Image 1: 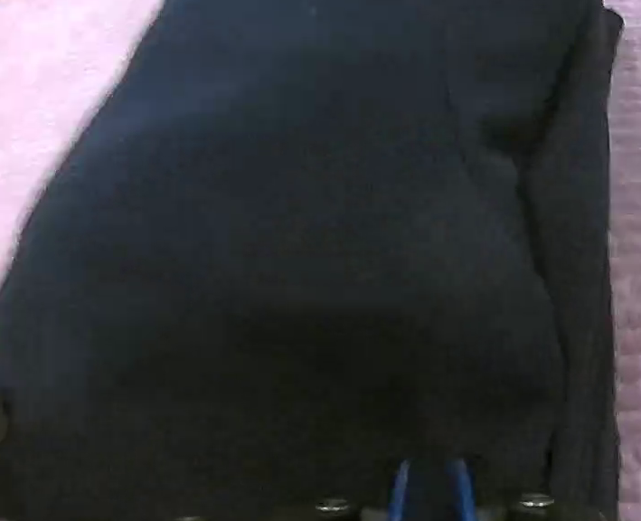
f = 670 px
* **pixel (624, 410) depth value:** 20.0 centimeters
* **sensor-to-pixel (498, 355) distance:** 18.4 centimeters
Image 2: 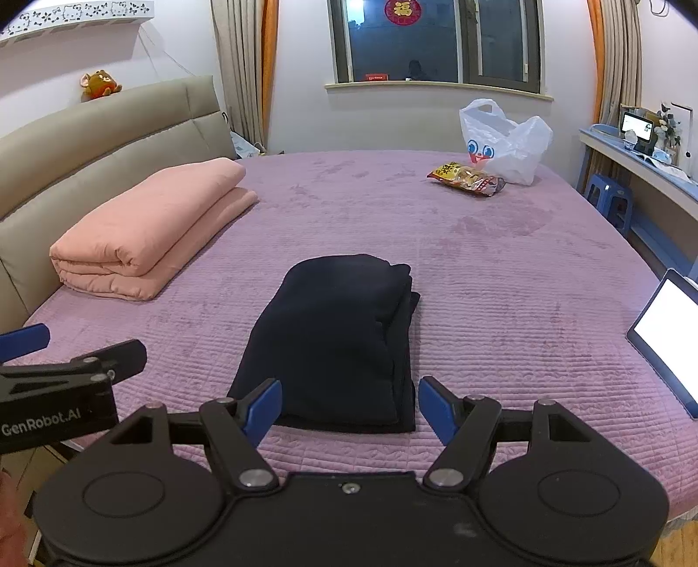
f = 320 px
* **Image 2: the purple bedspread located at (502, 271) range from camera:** 67.4 centimeters
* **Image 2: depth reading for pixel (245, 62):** 179.2 centimeters
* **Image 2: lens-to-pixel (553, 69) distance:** 145.4 centimeters
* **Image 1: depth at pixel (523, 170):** 20.5 centimeters
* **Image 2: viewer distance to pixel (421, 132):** 200.4 centimeters
